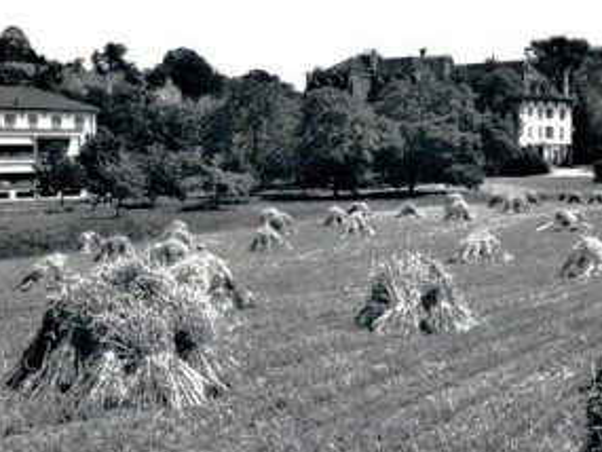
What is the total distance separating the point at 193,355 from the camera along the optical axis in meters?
13.2

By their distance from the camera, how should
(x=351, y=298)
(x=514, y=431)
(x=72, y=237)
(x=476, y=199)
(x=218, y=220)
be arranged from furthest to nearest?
(x=476, y=199) → (x=218, y=220) → (x=72, y=237) → (x=351, y=298) → (x=514, y=431)

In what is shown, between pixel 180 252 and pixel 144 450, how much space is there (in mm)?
14828

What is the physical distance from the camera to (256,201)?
7122 centimetres

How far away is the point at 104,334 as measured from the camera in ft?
42.9

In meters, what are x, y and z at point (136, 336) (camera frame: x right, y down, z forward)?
(-2.27, 1.54, 12.98)

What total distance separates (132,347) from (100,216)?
4585 centimetres

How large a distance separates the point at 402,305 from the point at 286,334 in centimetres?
223

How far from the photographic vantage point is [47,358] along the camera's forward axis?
13404 mm

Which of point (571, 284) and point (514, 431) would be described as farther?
point (571, 284)

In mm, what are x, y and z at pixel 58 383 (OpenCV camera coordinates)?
(-3328, 2173, 13037)

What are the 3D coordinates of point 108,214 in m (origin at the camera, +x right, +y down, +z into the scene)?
(-12.32, -0.79, 60.28)

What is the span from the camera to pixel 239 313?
19.5m

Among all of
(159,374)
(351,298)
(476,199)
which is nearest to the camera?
(159,374)

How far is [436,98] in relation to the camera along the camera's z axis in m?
76.6

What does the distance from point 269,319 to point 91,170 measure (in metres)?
52.4

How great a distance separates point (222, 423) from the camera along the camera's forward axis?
11.2 meters

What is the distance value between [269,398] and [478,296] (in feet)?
31.6

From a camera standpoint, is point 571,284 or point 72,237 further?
point 72,237

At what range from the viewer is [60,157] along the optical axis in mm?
75312

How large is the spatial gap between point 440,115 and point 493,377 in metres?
65.2

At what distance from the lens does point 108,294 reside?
13482 millimetres
